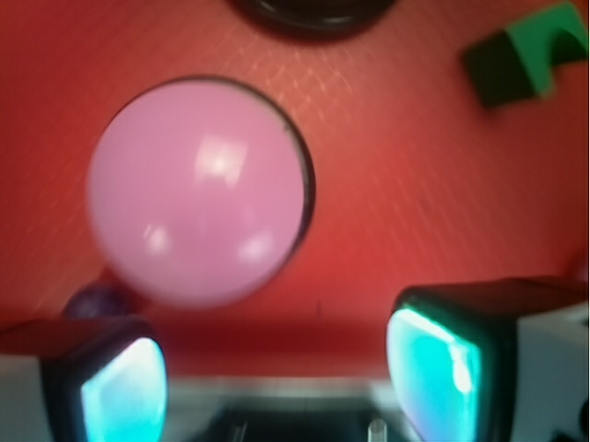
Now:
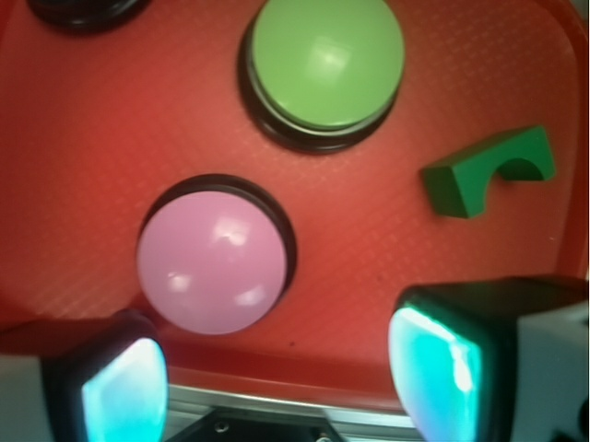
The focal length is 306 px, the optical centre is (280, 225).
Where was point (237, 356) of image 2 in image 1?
[250, 329]
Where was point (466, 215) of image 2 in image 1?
[538, 93]
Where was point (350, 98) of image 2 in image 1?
out of view
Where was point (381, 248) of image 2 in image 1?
[422, 162]
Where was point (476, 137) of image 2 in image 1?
[518, 13]
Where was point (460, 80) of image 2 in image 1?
out of view
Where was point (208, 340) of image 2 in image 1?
[209, 312]
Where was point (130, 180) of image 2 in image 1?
[77, 108]
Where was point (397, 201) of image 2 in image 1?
[437, 97]
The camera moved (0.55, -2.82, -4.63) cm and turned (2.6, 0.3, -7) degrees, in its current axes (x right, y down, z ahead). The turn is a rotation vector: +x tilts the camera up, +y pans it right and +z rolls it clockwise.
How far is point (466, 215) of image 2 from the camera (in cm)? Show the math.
Match in image 1: (538, 93)
Lens distortion: too large to triangulate
Depth by eye ~ 15.3 cm
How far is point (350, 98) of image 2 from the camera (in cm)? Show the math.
Match in image 1: out of view, so can't triangulate
Depth by eye ~ 13.9 cm
